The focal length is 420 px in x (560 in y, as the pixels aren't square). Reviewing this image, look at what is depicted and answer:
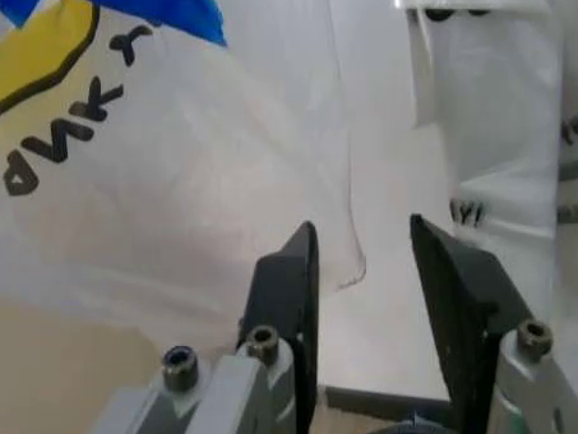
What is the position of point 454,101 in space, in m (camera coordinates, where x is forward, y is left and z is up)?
(0.330, -0.135, 0.070)

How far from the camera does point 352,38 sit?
0.41m

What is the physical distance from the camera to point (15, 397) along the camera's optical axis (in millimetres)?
1890

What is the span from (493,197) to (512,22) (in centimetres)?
10.3

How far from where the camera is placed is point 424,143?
389 mm

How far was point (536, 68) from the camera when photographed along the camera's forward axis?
294 mm

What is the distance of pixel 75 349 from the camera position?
6.511ft

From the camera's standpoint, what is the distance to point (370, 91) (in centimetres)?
41.0

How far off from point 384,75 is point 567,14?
6.04 inches

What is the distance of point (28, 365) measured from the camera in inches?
74.21

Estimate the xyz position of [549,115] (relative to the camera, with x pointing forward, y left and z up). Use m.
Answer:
(0.297, -0.195, 0.057)

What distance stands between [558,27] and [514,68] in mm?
33

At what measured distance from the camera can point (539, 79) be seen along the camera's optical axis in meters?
0.29

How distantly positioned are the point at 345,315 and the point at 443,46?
375 millimetres

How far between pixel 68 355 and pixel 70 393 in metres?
0.14

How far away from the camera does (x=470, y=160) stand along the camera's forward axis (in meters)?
0.34

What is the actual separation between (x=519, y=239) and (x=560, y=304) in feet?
0.39

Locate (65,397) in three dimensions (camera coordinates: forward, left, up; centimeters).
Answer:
(196.3, 103.8, -63.3)
